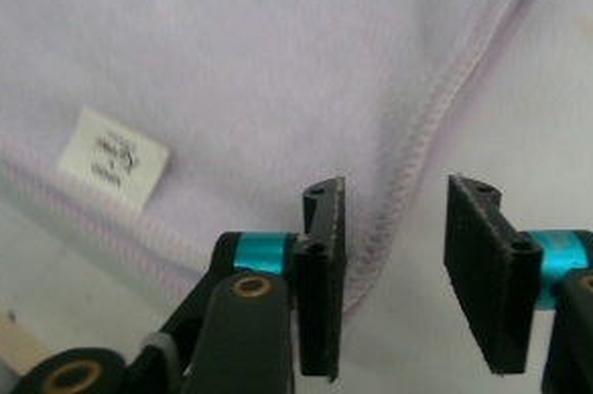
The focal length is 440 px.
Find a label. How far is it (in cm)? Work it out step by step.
Pixel: (114, 157)
Edges: (97, 187), (129, 126)
Span in pixels = sqrt((129 - 97)^2 + (187 - 126)^2) = 69 px
Actual span: about 2.7 cm
Depth = focal length * actual span / span in pixels = 440 * 2.7 / 69 = 17.2 cm
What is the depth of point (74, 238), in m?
0.156
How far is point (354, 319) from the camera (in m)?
0.134
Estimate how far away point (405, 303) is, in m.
0.134
